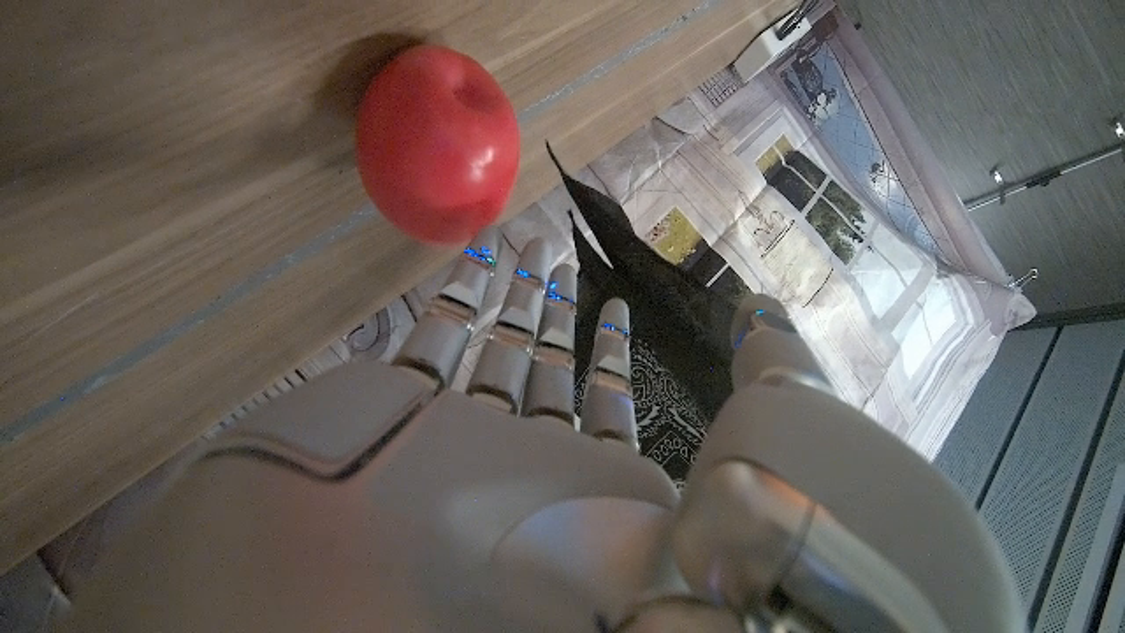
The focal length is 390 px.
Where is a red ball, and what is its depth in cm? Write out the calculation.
Pixel: (438, 141)
Edges: (380, 211), (495, 81)
Size in the image = sqrt((495 - 380)^2 + (211 - 81)^2) = 174 px
Real size ≈ 7.6 cm
Distance from the camera = focal length * real size / size in the image = 390 * 7.6 / 174 = 17.0 cm
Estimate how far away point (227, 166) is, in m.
0.162
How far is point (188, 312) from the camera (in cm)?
22.7
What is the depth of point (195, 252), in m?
0.191
